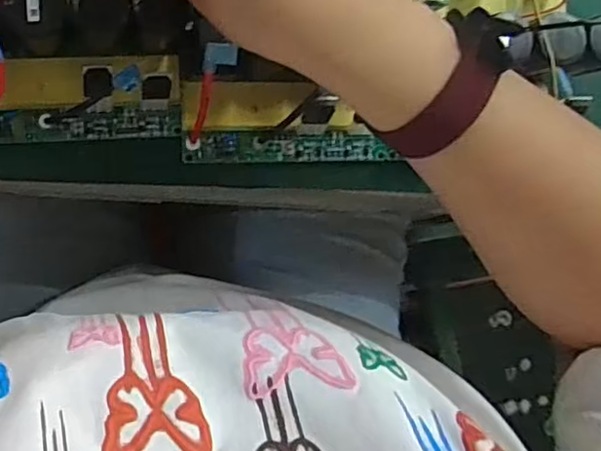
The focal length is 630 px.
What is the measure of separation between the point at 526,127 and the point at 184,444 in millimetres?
190

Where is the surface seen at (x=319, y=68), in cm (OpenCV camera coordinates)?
(0.7, -6.5, 26.0)

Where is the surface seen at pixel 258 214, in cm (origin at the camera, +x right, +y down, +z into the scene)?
(-3.9, -1.0, 55.8)

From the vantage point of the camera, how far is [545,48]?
1.169 feet

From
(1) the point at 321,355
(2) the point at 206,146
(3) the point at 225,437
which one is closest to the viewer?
(3) the point at 225,437

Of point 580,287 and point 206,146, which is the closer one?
point 580,287

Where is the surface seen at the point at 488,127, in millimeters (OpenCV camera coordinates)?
(77, -43, 286)

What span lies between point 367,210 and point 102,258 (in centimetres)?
22.6

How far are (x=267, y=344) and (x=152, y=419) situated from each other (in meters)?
0.059

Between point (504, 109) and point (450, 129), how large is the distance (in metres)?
0.031

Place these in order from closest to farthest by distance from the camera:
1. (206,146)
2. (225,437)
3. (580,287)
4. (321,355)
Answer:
(225,437), (321,355), (580,287), (206,146)

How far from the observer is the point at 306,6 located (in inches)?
9.49

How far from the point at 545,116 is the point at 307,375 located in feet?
0.487

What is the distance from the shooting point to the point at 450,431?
0.901 feet

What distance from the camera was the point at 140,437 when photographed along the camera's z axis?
0.785 ft

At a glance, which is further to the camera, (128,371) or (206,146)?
(206,146)

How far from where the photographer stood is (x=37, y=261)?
0.471m

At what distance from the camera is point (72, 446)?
22.5cm

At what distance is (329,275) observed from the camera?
57.5 cm

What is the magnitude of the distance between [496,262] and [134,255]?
0.309 meters

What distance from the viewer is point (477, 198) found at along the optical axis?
12.06 inches

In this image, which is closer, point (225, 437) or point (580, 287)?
point (225, 437)

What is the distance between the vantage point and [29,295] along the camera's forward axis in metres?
0.462
